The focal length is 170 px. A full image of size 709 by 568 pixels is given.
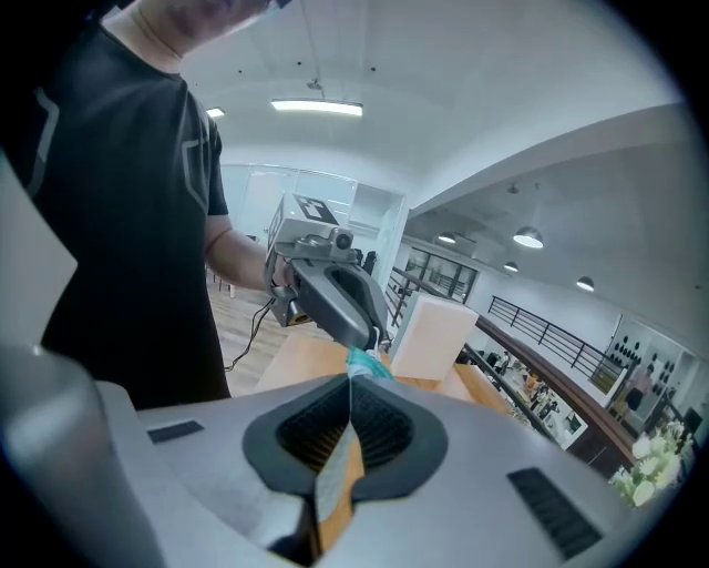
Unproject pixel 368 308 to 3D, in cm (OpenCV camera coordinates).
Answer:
(1.2, 1.5, 14.1)

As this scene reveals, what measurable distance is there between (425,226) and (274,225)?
5.779 m

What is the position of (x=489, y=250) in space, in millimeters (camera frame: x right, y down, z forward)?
(4265, -1285, 4372)

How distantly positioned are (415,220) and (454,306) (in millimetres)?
5333

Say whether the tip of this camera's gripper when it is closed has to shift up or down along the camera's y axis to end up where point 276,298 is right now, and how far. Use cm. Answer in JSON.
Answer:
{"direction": "up", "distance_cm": 4.3}

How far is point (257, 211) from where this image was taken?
9.231 feet

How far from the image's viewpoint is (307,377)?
1.655 ft

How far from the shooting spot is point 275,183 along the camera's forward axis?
2680mm

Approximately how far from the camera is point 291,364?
54.1cm

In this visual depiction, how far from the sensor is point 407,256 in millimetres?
6003

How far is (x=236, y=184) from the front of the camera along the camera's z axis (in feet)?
8.710

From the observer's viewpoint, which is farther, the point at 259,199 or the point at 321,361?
the point at 259,199

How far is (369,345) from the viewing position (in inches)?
4.46

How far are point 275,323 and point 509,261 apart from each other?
6832 millimetres

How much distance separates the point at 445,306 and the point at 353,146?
3.295m

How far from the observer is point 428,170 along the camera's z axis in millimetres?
2351

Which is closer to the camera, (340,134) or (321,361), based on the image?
(321,361)

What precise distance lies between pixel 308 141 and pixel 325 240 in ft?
11.976

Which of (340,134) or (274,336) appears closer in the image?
(274,336)

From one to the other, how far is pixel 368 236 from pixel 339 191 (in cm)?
288.3

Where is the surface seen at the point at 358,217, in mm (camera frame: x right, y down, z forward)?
(137, -2395, 5239)

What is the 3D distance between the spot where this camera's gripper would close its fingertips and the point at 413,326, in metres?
0.495

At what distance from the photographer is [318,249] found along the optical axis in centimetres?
17.3

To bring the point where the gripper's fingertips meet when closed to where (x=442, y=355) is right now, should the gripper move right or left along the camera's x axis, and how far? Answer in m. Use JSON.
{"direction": "right", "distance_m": 0.348}

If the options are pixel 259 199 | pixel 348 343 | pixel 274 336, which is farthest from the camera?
pixel 259 199

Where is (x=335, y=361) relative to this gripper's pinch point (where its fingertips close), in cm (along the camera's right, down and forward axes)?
(-6.7, 22.1, 51.5)

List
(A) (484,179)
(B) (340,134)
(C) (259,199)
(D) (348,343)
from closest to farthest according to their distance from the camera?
(D) (348,343)
(A) (484,179)
(B) (340,134)
(C) (259,199)
